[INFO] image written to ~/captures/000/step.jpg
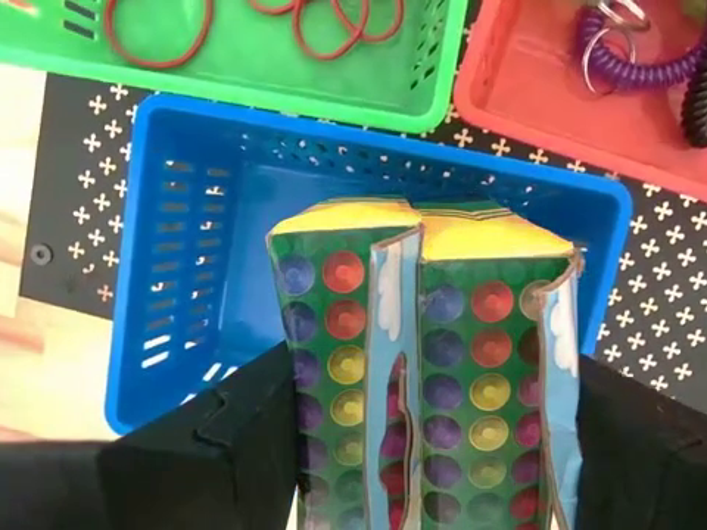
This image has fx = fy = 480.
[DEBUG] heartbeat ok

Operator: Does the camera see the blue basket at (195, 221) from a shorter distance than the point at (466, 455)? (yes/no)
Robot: No.
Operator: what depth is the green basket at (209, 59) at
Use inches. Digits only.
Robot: 7.7
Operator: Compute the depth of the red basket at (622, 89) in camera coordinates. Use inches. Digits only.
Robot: 7.0
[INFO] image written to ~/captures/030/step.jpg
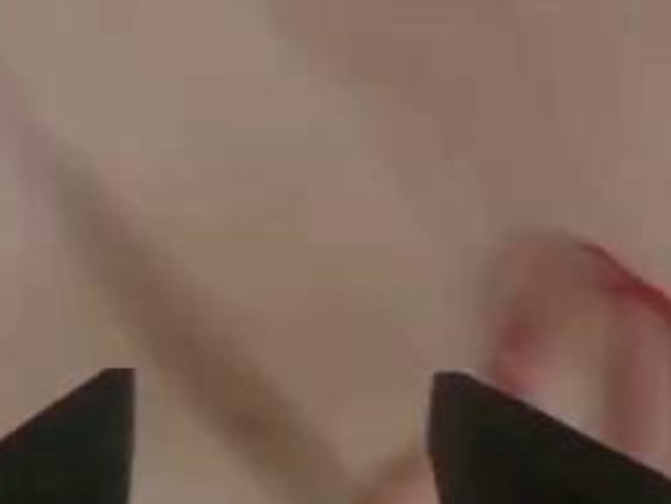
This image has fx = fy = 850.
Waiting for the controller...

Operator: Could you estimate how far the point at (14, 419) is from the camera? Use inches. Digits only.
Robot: 5.9
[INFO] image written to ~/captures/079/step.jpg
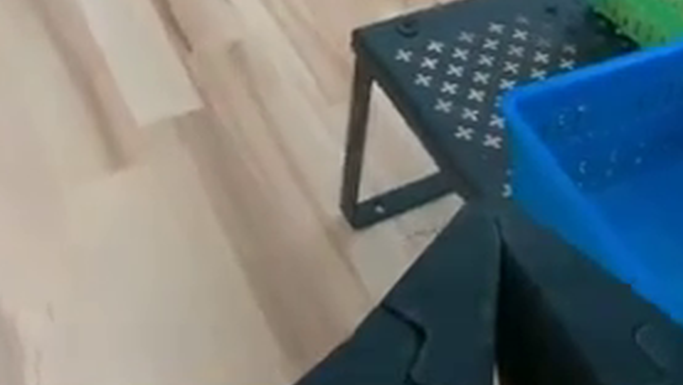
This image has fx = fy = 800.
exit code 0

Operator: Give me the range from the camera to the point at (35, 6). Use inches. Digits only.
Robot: 21.6
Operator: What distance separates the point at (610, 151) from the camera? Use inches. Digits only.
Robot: 10.8
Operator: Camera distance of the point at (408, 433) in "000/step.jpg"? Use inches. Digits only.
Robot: 3.1
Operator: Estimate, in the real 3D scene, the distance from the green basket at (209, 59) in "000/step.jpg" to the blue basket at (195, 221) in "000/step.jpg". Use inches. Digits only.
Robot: 2.7
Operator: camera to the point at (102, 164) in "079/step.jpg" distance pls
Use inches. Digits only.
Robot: 18.5
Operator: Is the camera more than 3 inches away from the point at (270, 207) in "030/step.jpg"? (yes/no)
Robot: Yes.
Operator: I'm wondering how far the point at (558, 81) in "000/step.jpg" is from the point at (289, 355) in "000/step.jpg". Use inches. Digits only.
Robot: 6.3
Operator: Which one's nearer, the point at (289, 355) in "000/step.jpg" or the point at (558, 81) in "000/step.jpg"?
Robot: point at (289, 355) in "000/step.jpg"
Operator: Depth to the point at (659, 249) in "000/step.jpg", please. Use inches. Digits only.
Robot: 7.5
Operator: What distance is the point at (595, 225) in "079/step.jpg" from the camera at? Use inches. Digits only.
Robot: 8.4
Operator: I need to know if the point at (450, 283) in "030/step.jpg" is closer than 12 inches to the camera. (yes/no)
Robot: Yes.
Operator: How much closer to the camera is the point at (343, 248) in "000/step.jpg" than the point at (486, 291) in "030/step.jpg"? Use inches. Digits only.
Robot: 3.5
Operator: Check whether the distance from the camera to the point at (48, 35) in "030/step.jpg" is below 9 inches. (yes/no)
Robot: Yes.
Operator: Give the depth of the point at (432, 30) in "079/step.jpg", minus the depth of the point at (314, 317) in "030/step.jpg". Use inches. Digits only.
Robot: 7.4
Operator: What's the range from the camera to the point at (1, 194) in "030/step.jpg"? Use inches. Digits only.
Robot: 5.9
